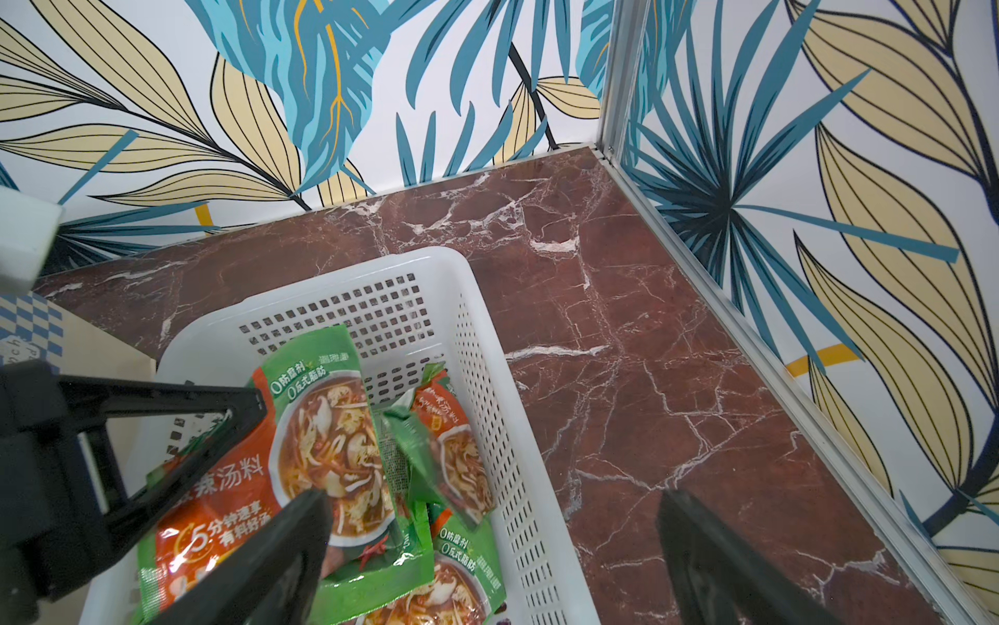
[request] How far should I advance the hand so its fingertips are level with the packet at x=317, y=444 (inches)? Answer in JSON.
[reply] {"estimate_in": 3.0}
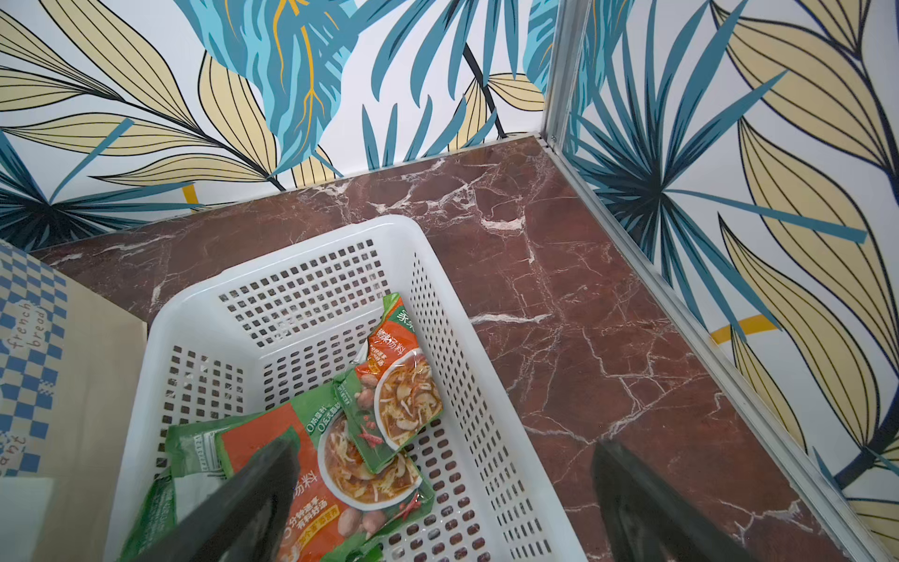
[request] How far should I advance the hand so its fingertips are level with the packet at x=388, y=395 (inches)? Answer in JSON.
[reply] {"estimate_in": 6.8}
